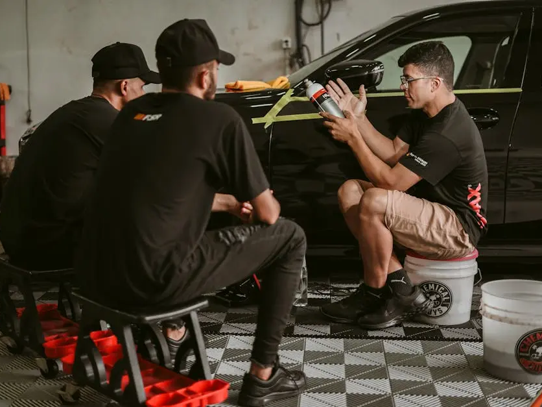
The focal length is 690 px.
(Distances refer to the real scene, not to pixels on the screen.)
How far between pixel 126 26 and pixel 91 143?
438 centimetres

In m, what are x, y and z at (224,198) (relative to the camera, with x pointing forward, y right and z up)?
(2.42, -0.16, 0.02)

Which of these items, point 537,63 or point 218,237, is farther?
point 537,63

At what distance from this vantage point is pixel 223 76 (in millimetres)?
6507

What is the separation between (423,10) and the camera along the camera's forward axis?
342cm

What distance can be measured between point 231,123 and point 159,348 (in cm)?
82

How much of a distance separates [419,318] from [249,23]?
161 inches

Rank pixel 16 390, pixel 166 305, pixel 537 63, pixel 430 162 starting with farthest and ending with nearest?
pixel 537 63 → pixel 430 162 → pixel 16 390 → pixel 166 305

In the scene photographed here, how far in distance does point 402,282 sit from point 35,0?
17.2 feet

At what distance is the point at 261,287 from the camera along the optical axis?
223 centimetres

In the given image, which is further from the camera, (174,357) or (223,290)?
(223,290)

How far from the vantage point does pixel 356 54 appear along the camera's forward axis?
10.9 feet

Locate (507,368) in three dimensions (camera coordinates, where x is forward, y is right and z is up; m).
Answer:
(2.39, 0.82, -0.57)

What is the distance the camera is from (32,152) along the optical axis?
2.53 meters

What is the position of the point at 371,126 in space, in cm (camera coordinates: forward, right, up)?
(322, 47, 36)

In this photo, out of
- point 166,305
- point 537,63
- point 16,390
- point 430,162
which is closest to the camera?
point 166,305

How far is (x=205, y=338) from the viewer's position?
2.83 metres

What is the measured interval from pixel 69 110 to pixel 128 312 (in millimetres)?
921

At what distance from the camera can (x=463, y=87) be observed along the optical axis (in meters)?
3.58

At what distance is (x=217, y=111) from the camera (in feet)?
6.30

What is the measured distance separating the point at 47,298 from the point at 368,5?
4.12 m

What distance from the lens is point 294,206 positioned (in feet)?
11.1

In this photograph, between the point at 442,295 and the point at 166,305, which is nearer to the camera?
the point at 166,305
